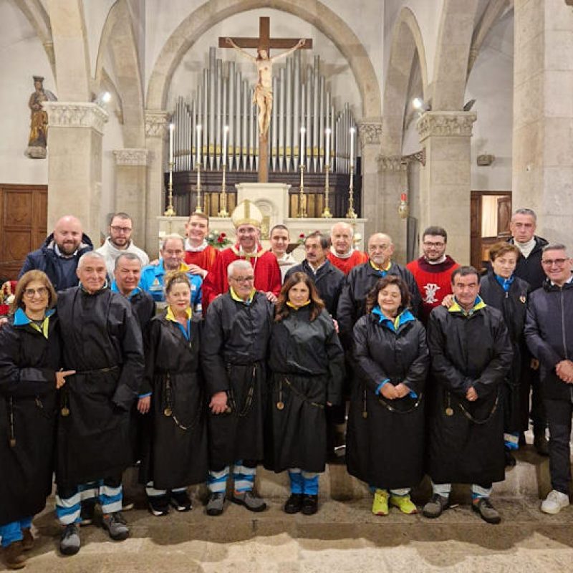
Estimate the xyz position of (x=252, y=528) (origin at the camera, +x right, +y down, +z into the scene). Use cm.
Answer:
(-20, 139, 335)

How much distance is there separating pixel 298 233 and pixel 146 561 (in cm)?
896

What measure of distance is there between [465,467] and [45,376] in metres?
2.42

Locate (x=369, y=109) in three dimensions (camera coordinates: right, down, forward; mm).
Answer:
(1926, -4110, 13578)

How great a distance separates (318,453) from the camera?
3.46 m

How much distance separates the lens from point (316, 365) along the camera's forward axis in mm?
3492

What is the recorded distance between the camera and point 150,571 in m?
2.90

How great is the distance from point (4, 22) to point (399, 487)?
537 inches

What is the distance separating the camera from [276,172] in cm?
1345

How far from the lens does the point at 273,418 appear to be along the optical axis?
3533 mm

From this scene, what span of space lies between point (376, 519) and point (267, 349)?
3.93 ft

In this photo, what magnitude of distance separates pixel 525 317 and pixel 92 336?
2.69 metres

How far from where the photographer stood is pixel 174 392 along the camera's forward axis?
11.1 feet

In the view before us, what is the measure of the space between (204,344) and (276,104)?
36.7ft

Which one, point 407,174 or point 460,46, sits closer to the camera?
point 460,46

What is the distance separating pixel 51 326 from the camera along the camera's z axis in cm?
307

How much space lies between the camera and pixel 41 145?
13109 millimetres

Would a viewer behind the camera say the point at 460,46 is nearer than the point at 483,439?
No

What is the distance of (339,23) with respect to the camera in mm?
13531

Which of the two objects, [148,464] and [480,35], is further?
[480,35]

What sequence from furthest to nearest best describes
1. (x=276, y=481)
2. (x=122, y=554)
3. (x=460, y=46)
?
(x=460, y=46) → (x=276, y=481) → (x=122, y=554)

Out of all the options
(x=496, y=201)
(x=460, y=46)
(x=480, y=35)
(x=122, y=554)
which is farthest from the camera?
(x=496, y=201)

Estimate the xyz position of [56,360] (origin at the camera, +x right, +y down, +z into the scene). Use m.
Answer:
(-1.22, 0.39, 3.09)
